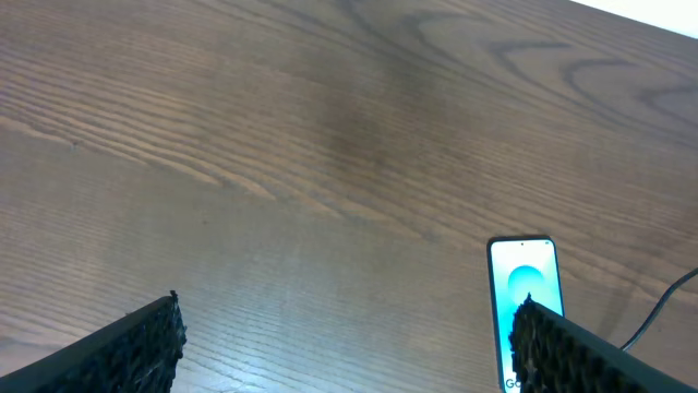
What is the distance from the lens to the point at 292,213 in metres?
0.372

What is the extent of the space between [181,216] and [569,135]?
44.9 centimetres

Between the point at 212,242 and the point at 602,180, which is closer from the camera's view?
the point at 212,242

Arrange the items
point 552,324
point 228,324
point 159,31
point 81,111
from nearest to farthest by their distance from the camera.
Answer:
1. point 552,324
2. point 228,324
3. point 81,111
4. point 159,31

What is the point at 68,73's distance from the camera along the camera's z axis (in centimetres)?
37.5

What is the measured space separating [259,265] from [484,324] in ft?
0.796

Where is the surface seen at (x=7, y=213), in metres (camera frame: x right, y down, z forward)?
(-0.338, 0.016, 0.344)

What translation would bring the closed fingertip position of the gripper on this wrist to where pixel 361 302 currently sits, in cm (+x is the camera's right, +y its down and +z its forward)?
(1.1, 7.5, 26.7)

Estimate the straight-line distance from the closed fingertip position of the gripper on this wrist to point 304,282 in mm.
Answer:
275

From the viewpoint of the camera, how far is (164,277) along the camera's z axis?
0.348 meters

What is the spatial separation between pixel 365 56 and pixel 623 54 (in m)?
0.335

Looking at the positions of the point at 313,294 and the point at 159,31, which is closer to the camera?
the point at 313,294

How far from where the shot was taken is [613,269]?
0.396m

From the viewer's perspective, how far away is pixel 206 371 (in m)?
0.337

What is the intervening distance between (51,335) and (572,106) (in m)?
0.609

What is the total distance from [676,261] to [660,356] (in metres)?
0.109

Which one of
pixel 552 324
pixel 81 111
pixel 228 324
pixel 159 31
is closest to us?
pixel 552 324

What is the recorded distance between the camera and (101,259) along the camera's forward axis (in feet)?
1.133

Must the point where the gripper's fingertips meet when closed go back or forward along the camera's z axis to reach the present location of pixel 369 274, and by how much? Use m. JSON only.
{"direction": "forward", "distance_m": 0.273}

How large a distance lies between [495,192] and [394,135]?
0.429ft

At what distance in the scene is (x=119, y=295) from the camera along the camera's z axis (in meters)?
0.341

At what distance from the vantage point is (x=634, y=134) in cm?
43.0

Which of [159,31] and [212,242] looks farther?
[159,31]

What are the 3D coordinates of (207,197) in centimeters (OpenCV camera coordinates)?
(-14.9, 0.0, 36.6)

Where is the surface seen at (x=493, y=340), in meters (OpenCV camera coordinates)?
(0.149, 0.150, 0.369)

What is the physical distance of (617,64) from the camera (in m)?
0.446

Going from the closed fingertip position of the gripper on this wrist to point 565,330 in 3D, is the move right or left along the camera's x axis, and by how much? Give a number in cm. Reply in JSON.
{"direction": "right", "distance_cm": 4.9}
